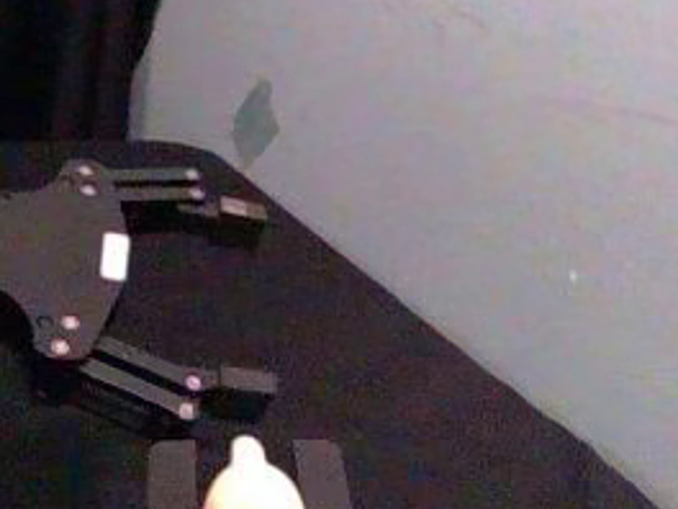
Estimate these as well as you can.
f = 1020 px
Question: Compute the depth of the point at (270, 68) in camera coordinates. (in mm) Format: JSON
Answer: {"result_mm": 778}

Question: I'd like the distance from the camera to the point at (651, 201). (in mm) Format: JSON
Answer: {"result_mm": 505}

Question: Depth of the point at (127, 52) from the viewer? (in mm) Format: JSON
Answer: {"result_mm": 944}

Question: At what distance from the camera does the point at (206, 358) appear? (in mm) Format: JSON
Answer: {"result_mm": 550}

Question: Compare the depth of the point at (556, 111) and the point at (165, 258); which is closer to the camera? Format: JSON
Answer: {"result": "point at (556, 111)"}

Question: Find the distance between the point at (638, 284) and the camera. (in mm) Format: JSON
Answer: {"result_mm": 518}

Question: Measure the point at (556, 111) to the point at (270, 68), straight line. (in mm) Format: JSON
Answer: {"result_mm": 292}

